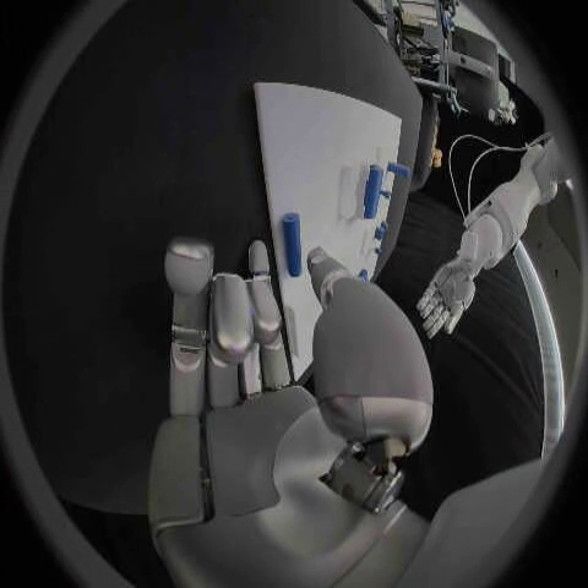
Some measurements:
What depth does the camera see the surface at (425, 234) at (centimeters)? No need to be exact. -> I'd say 139 centimeters.
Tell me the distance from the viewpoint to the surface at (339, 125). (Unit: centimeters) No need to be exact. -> I'd say 14 centimeters.
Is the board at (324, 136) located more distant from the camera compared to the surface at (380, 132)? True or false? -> false
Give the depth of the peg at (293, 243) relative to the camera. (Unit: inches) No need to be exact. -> Roughly 6 inches.
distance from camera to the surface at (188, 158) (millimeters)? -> Its depth is about 75 millimeters.
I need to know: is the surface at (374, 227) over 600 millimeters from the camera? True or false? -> false
